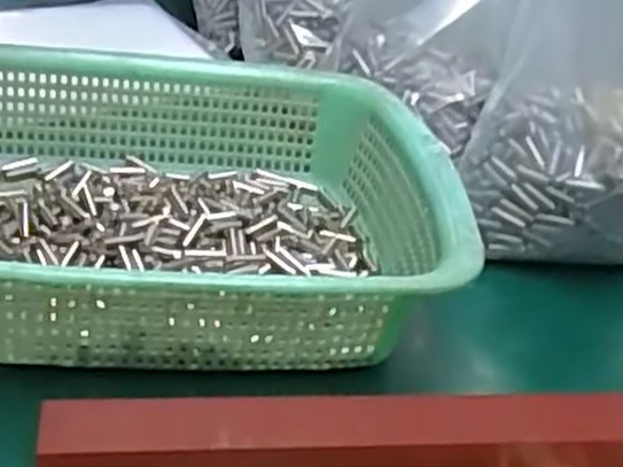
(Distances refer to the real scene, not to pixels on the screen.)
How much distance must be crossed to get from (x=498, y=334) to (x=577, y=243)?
8.2cm

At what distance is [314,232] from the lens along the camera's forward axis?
0.478 meters

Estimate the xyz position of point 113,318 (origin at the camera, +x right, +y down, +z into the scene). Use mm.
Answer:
(-83, 35, 354)

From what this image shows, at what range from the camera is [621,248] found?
50.5cm

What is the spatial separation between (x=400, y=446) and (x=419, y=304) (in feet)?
0.720

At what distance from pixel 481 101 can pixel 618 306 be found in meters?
0.151

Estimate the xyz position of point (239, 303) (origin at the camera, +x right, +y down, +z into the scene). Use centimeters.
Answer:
(-3.1, 2.9, 36.0)

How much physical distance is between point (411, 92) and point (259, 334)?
22.8 cm

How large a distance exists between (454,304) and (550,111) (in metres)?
0.132

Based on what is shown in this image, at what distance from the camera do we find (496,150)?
1.653ft

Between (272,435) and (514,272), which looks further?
(514,272)

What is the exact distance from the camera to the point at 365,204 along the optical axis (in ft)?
1.651

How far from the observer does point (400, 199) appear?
0.466 metres

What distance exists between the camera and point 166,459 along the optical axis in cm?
30.9

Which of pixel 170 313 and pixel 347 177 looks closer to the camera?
pixel 170 313

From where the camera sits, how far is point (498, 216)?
0.503 metres

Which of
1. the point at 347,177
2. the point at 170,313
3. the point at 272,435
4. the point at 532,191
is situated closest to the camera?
the point at 272,435

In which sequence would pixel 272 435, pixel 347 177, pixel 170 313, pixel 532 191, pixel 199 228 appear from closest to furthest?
pixel 272 435
pixel 170 313
pixel 199 228
pixel 532 191
pixel 347 177

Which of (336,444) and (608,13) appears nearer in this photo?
(336,444)

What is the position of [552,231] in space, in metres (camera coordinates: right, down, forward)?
(0.135, -0.002, 0.493)

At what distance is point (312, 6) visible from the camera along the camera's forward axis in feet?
2.116

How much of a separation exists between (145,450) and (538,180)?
0.278 m

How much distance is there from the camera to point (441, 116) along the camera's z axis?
0.546m
